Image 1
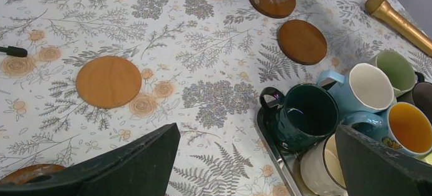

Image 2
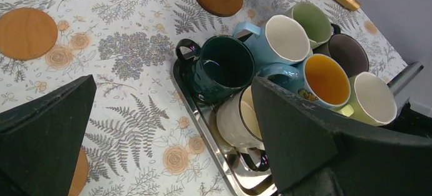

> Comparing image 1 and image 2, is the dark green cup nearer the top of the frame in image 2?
Yes.
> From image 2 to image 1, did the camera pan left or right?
Left.
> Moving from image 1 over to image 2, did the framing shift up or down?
Down.
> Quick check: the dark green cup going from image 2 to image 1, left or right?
Right.
